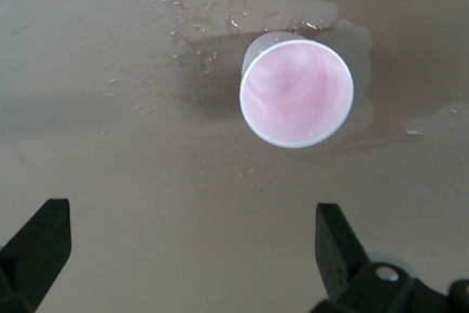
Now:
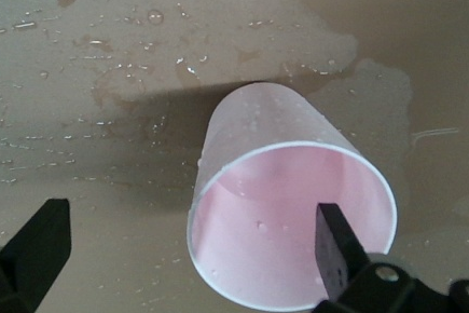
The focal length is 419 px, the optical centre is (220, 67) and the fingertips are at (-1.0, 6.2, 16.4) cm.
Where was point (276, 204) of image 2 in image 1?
[286, 106]
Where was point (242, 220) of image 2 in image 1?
[264, 111]
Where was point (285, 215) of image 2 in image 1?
[291, 110]
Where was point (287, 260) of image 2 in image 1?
[292, 127]
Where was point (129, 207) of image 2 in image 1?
[188, 116]
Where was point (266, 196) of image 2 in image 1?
[280, 102]
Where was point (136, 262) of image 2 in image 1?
[189, 158]
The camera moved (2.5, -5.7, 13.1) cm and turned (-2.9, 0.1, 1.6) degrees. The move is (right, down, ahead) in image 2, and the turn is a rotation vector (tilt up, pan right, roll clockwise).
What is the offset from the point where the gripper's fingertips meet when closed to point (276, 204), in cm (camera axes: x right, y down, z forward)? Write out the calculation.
In image 1: (286, 106)
Lens distortion: small
With the camera's turn undone = (286, 106) rotated by (2.9, -0.1, -1.6) degrees = (286, 83)
Parallax in y = 83 − 204 = -121 px
Pixels from centre = 83 − 67 = 16 px
Depth = (focal length × move down − pixels from centre × move ahead) ÷ parallax = (419 × (-5.7) − 16 × 13.1) ÷ (-121) = (-2388.3 − 209.6) ÷ (-121) = -2597.9 ÷ (-121) = 21.5 cm
Right of the camera = (x − centre x) × depth ÷ focal length = (276 − 220) × 21.5 ÷ 419 = 2.9 cm
Down from the camera = (y − centre y) × depth ÷ focal length = (204 − 67) × 21.5 ÷ 419 = 7.0 cm
From the fingertips = (right, down, depth) − fingertips = (2.9, 7.0, 21.5) − (-1.0, 6.2, 16.4) = (3.9, 0.8, 5.1) cm
Is that point where the fingertips would close? no
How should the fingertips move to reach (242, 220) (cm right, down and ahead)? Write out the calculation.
In image 1: (264, 111)
Lens distortion: small
With the camera's turn undone = (264, 111) rotated by (2.9, -0.1, -1.6) degrees = (264, 88)
Parallax in y = 88 − 220 = -132 px
Pixels from centre = 88 − 67 = 21 px
Depth = (focal length × move down − pixels from centre × move ahead) ÷ parallax = (419 × (-5.7) − 21 × 13.1) ÷ (-132) = (-2388.3 − 275.1) ÷ (-132) = -2663.4 ÷ (-132) = 20.2 cm
Right of the camera = (x − centre x) × depth ÷ focal length = (242 − 220) × 20.2 ÷ 419 = 1.1 cm
Down from the camera = (y − centre y) × depth ÷ focal length = (220 − 67) × 20.2 ÷ 419 = 7.4 cm
From the fingertips = (right, down, depth) − fingertips = (1.1, 7.4, 20.2) − (-1.0, 6.2, 16.4) = (2.1, 1.2, 3.8) cm
Is that point where the fingertips would close? no
